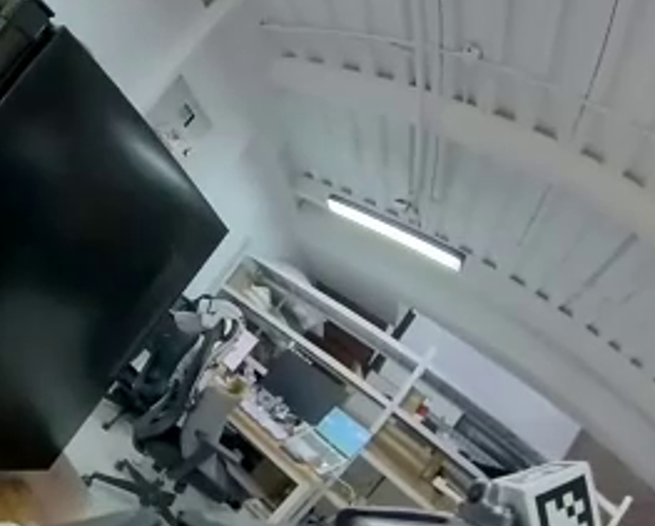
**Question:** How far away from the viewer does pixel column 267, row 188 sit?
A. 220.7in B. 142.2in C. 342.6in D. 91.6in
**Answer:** B

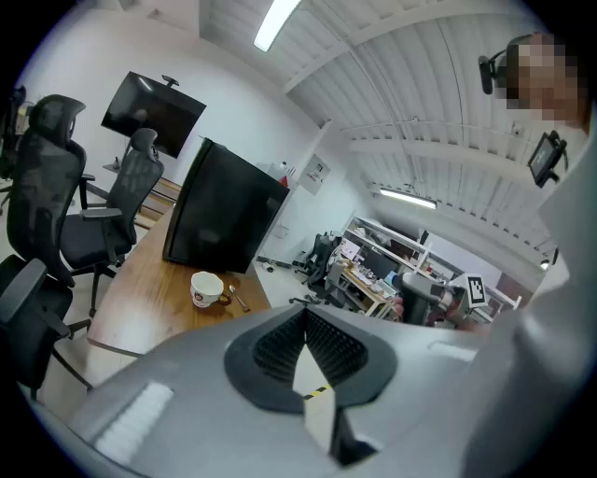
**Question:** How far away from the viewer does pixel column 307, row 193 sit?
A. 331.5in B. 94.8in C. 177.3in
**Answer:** B

